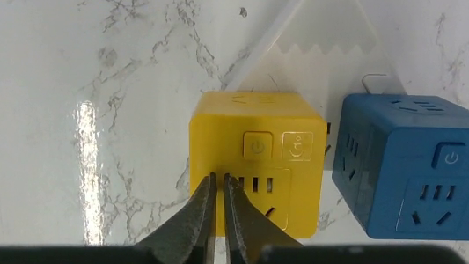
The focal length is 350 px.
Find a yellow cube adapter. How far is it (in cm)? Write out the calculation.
Position in the image: (265, 139)
Opposite edges: (190, 162), (322, 165)
Size in the image = sqrt((322 - 190)^2 + (165 - 162)^2) = 132 px
Physical size ≈ 5.7 cm
Distance = focal length * physical size / size in the image = 350 * 5.7 / 132 = 15.1 cm
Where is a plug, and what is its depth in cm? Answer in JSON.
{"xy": [420, 165], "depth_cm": 15.4}
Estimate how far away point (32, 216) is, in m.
0.242
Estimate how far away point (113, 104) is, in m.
0.236
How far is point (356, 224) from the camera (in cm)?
25.6
